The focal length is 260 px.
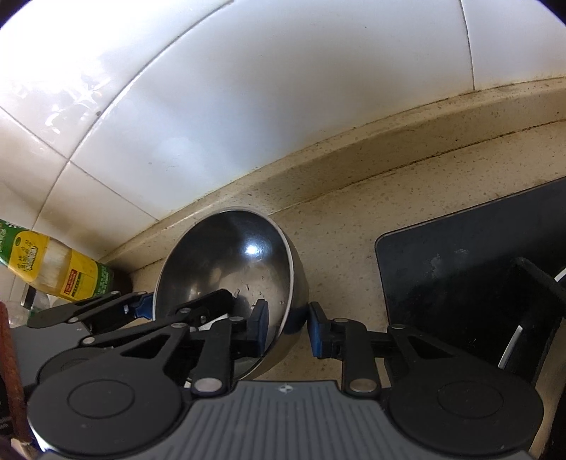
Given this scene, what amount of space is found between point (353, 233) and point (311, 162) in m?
0.063

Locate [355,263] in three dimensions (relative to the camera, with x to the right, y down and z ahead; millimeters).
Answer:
(50, 13, 183)

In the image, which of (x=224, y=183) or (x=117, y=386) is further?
(x=224, y=183)

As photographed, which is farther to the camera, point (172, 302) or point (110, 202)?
point (110, 202)

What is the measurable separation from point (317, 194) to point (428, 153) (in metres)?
0.103

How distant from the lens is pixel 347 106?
0.541ft

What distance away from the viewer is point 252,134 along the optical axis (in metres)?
0.184

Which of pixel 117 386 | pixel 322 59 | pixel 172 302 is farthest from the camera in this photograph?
pixel 172 302

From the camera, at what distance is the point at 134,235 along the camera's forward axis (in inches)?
11.38

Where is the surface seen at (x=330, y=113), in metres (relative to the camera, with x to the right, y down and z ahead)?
(0.032, -0.094, 0.170)

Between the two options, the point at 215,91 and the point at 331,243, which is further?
the point at 331,243

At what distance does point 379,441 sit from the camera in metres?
0.037

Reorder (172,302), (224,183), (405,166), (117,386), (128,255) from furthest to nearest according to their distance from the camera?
(128,255) → (224,183) → (405,166) → (172,302) → (117,386)

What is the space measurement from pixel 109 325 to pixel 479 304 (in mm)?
242

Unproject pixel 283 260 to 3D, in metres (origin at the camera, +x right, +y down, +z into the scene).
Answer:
(-0.001, 0.009, 0.154)

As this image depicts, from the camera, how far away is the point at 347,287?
0.178 m

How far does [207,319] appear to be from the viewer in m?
0.151

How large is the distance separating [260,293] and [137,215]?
0.600ft

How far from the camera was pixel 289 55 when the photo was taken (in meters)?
0.130

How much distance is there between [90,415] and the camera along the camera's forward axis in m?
0.035

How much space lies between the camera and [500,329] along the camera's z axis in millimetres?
110

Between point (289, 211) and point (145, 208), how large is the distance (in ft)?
0.495

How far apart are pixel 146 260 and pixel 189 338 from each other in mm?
268
